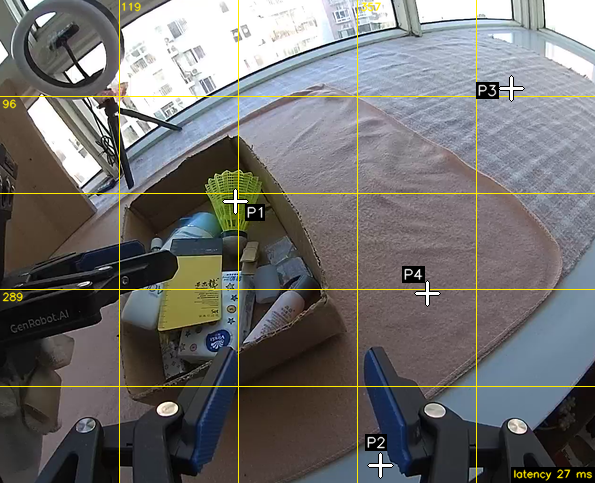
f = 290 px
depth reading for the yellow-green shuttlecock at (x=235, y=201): 28 centimeters
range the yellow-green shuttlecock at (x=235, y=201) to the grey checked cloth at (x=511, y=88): 53 centimeters
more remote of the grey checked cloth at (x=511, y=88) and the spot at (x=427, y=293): The grey checked cloth at (x=511, y=88)
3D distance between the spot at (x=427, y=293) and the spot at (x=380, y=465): 14 centimeters
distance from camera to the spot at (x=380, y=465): 15 centimeters
